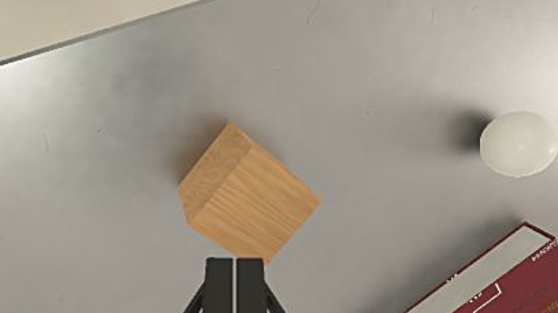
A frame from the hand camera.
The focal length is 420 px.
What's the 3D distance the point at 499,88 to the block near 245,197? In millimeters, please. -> 186 millimetres
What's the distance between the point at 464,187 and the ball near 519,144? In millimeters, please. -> 53 millimetres
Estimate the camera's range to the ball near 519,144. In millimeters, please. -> 258 millimetres
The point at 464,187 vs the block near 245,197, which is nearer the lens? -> the block near 245,197
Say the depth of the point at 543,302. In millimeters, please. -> 328 millimetres
